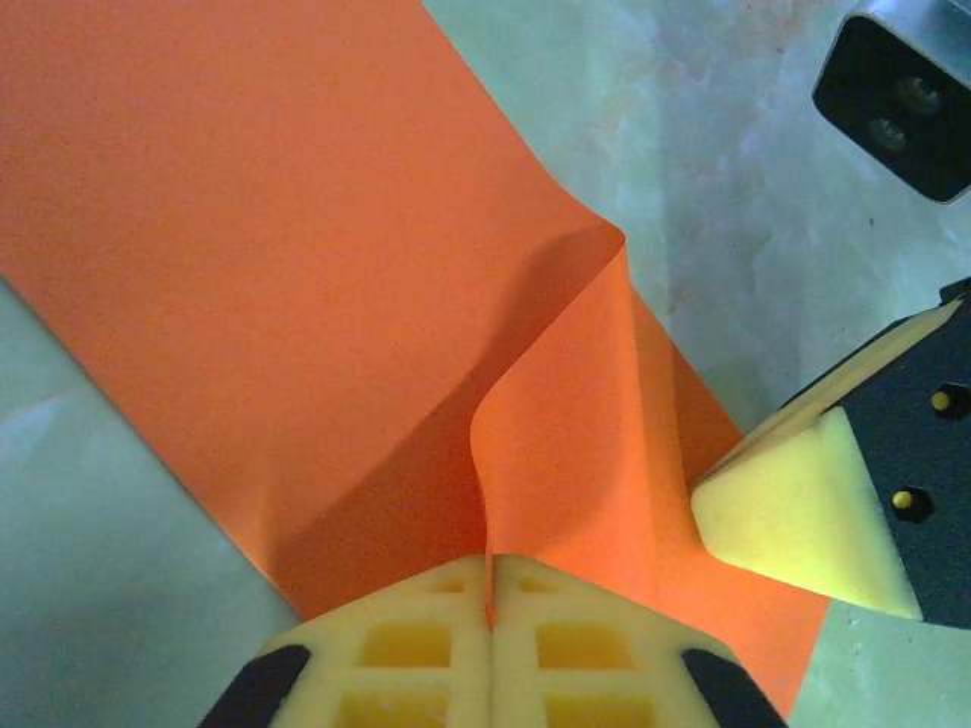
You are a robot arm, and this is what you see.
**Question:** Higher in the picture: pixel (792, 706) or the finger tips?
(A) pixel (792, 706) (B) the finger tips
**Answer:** (B)

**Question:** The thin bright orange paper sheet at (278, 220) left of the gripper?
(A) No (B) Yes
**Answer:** (B)

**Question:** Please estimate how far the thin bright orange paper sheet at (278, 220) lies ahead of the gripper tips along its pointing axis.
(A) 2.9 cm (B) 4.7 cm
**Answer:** (A)

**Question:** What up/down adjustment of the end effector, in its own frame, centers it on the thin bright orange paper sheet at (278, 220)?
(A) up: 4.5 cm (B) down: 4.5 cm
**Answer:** (A)

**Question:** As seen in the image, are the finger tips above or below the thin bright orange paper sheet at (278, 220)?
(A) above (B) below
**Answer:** (B)

